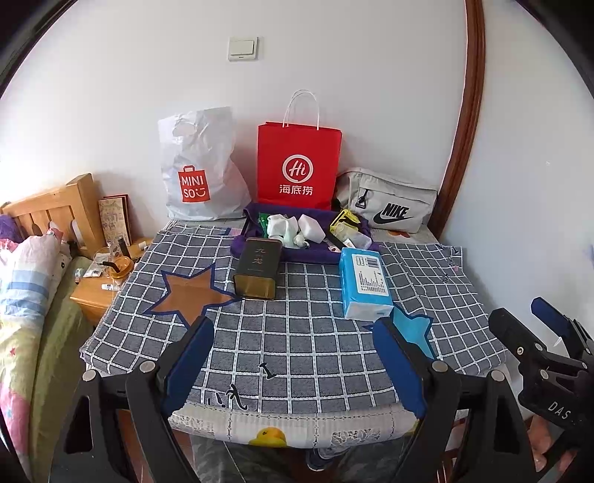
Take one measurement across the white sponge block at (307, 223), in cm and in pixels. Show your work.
Physical size ≈ 9.1 cm
Edges: (301, 214), (319, 242)
Size in the image = √((319 − 301)² + (242 − 214)²) = 33 px
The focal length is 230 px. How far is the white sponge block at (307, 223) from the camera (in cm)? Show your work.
Distance from the camera = focal length × physical size / size in the image = 230 × 9.1 / 33 = 63.4 cm
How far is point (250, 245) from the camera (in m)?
0.471
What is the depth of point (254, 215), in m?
0.641
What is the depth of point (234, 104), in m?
0.573
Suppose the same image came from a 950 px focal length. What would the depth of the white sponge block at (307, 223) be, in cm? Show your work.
Distance from the camera = focal length × physical size / size in the image = 950 × 9.1 / 33 = 262.0 cm
